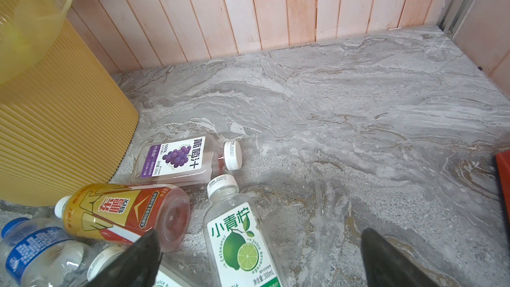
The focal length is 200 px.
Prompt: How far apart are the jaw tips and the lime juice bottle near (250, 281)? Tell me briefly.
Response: Close to 5.2 inches.

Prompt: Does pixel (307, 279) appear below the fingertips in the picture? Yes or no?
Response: Yes.

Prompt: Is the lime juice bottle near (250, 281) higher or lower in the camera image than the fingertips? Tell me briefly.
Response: The lime juice bottle near (250, 281) is lower in the camera image.

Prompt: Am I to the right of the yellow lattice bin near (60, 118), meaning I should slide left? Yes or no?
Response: Yes.

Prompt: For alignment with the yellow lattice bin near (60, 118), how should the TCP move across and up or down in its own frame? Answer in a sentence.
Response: Shift 10.4 inches left and 1.1 inches down.

